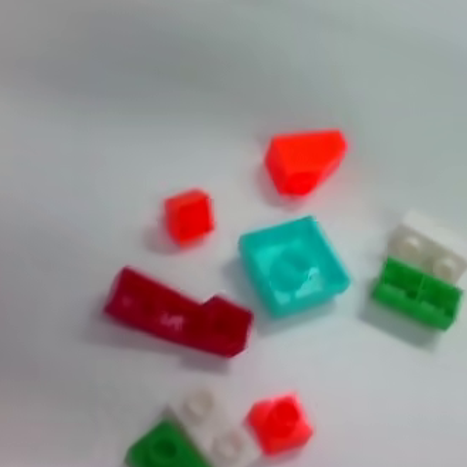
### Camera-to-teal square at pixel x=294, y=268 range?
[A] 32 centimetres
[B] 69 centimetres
[A] 32 centimetres

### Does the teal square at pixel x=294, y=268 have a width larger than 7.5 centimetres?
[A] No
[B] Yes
[A] No

